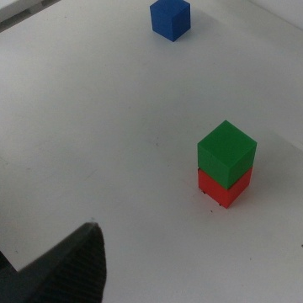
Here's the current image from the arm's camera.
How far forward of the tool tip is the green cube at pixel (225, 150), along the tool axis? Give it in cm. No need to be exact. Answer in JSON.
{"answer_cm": 30}
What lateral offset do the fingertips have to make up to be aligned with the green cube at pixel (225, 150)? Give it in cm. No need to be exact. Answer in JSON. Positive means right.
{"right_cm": 2}
